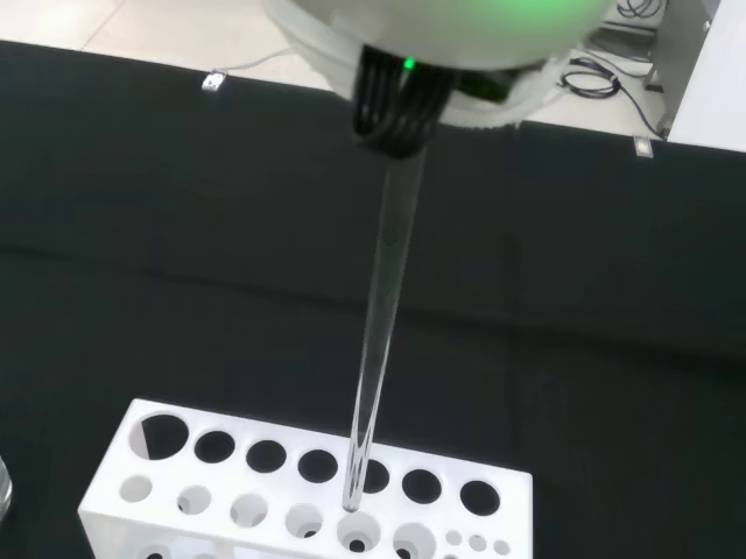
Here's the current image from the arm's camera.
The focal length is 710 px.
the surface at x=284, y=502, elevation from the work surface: 3 in
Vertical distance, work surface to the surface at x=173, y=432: 3 in
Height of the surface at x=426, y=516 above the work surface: 3 in
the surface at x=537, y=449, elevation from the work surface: 0 in
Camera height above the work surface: 17 in
